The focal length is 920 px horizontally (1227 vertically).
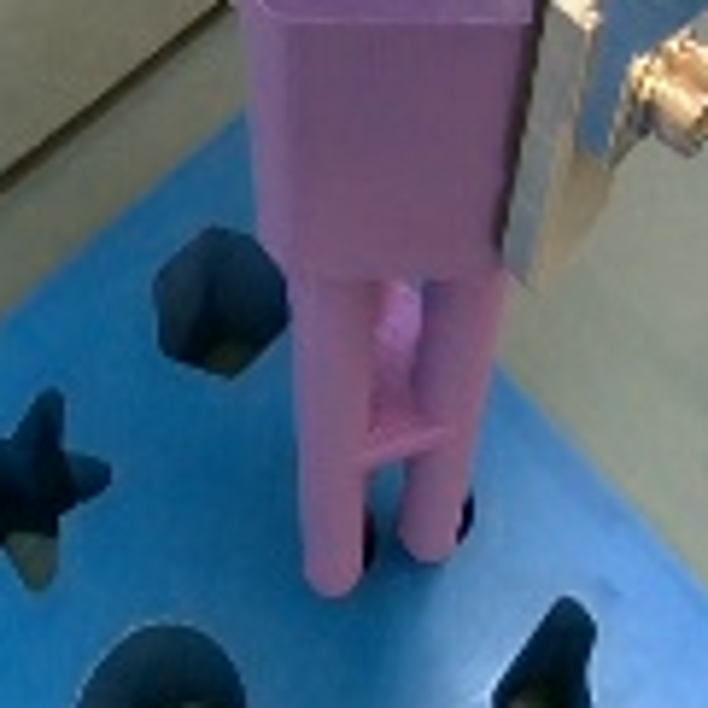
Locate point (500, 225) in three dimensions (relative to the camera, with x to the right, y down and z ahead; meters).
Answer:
(0.021, -0.014, 0.134)

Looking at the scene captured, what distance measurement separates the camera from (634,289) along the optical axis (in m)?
0.338

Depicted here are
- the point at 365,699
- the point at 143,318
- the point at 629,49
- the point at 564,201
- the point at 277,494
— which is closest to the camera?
the point at 629,49

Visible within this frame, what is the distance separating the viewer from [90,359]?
10.41 inches

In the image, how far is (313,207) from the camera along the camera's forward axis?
0.435 ft

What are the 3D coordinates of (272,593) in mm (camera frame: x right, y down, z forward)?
(-21, 45, 236)

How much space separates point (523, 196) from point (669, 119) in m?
0.022

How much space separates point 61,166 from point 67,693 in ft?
0.626

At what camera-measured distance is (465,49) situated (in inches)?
4.47

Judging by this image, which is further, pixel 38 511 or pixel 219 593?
pixel 38 511

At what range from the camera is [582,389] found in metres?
0.320

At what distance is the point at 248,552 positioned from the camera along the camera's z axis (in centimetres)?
24.0

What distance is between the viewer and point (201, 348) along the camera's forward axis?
317mm

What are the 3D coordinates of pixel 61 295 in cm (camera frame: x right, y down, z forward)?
(-8.8, -1.3, 27.4)

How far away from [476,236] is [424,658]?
116 millimetres

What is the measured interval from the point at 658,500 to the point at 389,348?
148 mm

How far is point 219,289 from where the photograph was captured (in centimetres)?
30.5

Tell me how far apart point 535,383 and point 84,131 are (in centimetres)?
19.8

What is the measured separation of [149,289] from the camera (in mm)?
275

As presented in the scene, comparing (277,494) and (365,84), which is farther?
(277,494)

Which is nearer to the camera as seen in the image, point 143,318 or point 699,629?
point 699,629

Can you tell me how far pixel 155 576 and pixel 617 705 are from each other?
0.117 m

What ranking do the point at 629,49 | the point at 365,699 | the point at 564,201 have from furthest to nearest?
the point at 365,699 > the point at 564,201 > the point at 629,49
